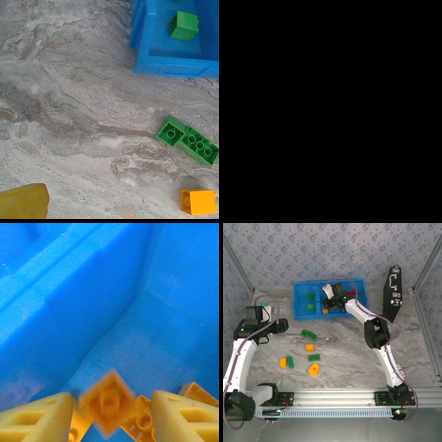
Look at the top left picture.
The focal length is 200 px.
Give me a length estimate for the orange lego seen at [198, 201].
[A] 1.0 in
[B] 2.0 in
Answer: B
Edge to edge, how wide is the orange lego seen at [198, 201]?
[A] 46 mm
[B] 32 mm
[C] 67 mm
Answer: B
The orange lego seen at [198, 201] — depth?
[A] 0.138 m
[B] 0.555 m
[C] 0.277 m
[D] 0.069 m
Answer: C
